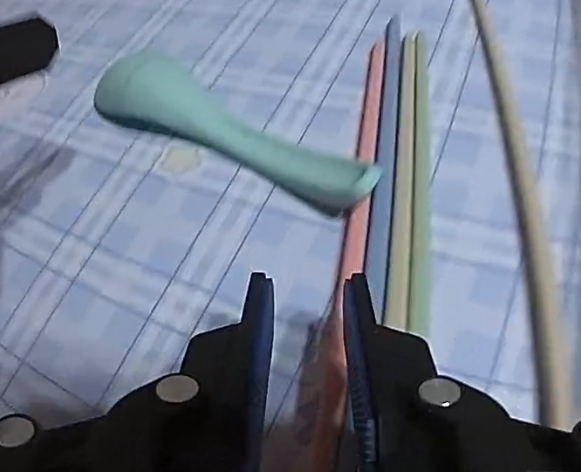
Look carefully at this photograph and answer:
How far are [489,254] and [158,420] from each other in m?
0.12

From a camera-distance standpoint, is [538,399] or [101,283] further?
[101,283]

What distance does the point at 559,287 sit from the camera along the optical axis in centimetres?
14.6

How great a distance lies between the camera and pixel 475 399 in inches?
3.07

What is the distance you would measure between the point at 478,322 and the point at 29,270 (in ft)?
0.52

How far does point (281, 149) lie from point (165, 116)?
51mm

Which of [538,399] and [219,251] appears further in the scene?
[219,251]

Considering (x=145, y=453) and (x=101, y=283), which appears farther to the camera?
(x=101, y=283)

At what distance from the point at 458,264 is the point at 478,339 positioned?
2.5 centimetres

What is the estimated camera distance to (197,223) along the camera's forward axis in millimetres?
185

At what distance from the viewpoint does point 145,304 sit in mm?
171

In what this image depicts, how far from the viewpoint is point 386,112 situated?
0.19 meters

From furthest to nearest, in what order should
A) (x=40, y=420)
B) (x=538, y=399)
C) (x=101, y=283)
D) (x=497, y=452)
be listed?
1. (x=101, y=283)
2. (x=40, y=420)
3. (x=538, y=399)
4. (x=497, y=452)

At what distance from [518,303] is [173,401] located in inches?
4.27

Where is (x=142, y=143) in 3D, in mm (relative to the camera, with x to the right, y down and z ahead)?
(-61, -37, 212)

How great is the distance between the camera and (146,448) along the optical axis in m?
0.07

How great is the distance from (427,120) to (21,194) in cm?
16.9

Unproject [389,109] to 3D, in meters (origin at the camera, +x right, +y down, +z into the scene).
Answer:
(0.037, -0.047, 0.194)

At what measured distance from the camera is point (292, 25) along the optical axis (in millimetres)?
238

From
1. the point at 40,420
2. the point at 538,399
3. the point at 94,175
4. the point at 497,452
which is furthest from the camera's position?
the point at 94,175

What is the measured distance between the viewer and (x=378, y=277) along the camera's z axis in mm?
159

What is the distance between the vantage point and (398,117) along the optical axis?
0.19 metres

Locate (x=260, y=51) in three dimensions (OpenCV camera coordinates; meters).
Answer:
(-0.014, -0.082, 0.231)
